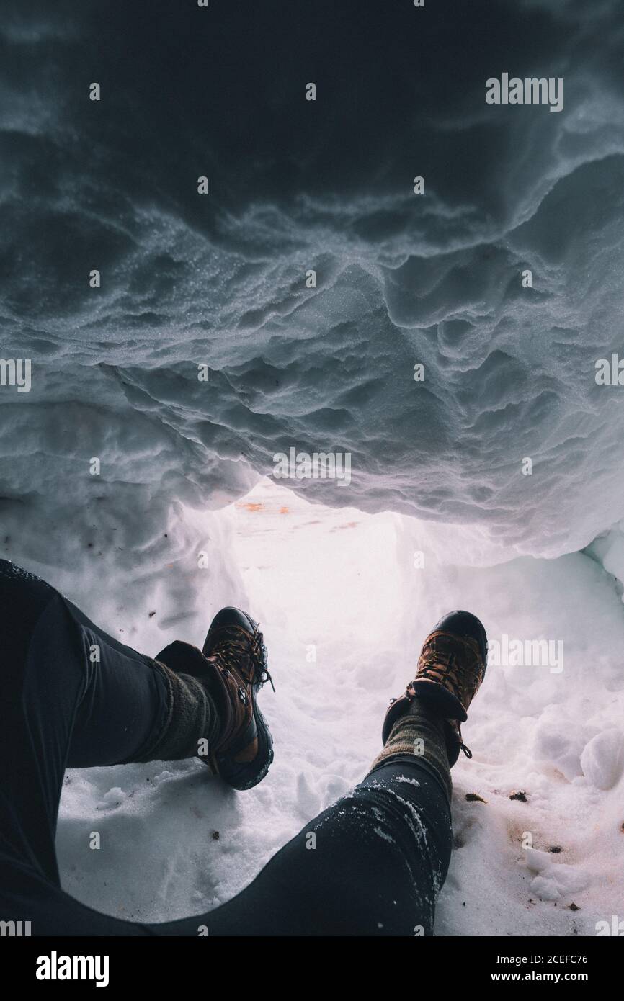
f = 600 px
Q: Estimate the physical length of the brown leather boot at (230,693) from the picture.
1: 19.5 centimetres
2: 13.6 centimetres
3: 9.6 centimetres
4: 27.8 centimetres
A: 4: 27.8 centimetres
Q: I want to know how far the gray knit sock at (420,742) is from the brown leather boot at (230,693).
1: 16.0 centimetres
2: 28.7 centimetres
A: 2: 28.7 centimetres
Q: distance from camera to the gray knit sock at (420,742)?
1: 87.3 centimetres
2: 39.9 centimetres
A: 1: 87.3 centimetres
